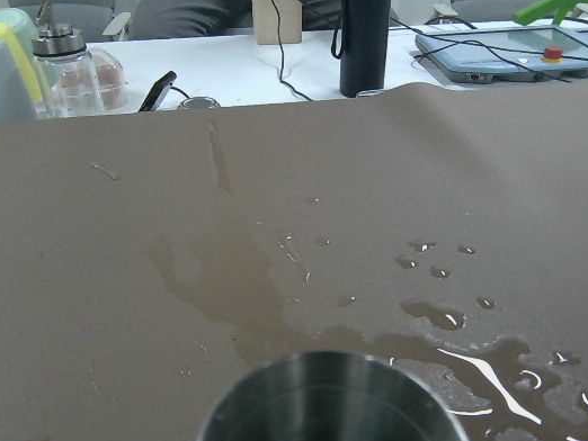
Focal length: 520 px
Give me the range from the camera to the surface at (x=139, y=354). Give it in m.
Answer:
0.258 m
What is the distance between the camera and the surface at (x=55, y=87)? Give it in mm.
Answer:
539 mm
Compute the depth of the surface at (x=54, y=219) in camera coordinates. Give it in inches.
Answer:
14.1 in
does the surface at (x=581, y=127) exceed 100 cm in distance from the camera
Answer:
nope
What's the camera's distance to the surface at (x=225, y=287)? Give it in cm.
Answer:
30.0 cm
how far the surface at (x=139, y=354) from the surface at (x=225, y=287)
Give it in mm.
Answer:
63 mm
